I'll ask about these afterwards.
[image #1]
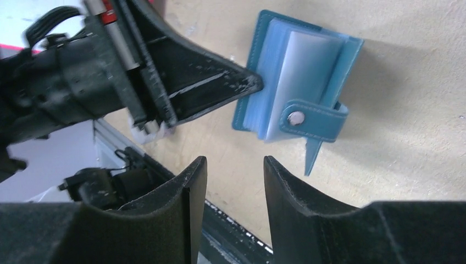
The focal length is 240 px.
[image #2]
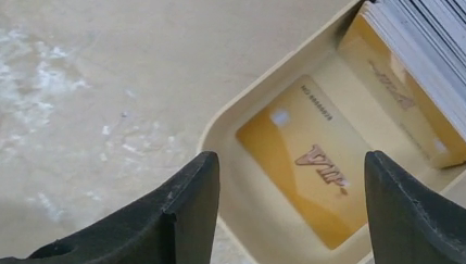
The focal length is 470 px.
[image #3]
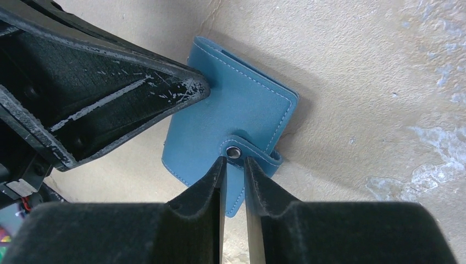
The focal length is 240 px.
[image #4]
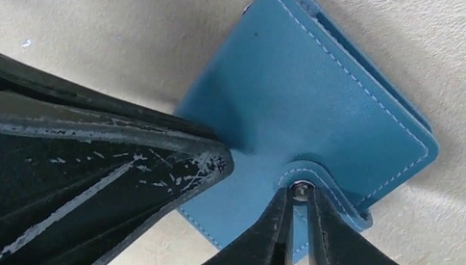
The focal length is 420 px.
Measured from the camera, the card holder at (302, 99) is fourteen centimetres away.
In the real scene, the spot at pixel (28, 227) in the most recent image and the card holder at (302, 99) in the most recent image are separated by nine centimetres, point to point.
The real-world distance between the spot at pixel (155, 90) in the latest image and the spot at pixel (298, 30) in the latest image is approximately eight centimetres.
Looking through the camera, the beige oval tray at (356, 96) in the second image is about twenty-seven centimetres away.
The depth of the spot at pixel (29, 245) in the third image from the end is thirty centimetres.
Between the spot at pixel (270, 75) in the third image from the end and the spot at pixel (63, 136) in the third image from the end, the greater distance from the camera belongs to the spot at pixel (63, 136) in the third image from the end.
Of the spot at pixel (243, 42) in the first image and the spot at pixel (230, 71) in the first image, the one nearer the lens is the spot at pixel (230, 71) in the first image.
